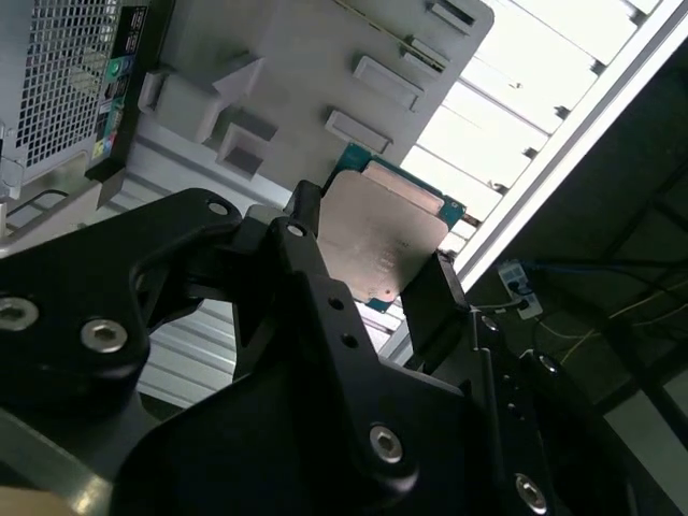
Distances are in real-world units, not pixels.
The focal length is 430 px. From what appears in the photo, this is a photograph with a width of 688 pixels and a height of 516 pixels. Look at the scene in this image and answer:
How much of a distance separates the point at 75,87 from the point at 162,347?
334 mm

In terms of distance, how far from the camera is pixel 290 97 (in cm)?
35.2

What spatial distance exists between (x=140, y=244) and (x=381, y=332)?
0.425m

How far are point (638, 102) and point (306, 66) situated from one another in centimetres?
112.7

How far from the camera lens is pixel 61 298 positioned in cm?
6.2

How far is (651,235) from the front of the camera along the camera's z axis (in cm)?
125.3

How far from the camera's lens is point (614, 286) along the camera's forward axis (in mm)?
1364

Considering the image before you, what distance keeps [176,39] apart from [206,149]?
0.091 m

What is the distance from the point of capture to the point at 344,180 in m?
0.133

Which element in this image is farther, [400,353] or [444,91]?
[400,353]

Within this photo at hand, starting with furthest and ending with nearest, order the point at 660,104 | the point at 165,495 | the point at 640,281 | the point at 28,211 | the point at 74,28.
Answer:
the point at 640,281 → the point at 660,104 → the point at 28,211 → the point at 74,28 → the point at 165,495

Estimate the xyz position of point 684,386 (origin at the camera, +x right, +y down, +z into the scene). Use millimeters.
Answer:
(1167, 446, 1437)

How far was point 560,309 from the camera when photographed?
56.29 inches

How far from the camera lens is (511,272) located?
1.360 m

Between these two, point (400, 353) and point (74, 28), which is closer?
point (74, 28)

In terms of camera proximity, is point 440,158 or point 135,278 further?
point 440,158

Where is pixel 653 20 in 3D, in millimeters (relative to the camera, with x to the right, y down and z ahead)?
(233, -177, 317)

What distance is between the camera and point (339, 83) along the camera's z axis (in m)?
0.345

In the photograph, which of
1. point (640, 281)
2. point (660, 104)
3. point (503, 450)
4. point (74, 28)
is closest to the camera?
point (503, 450)

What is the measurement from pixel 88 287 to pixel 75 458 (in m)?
0.026

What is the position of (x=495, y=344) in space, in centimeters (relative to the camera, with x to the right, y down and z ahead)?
(3.9, 2.3, 10.8)

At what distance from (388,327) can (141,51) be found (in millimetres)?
355

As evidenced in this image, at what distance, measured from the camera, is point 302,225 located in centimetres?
11.4
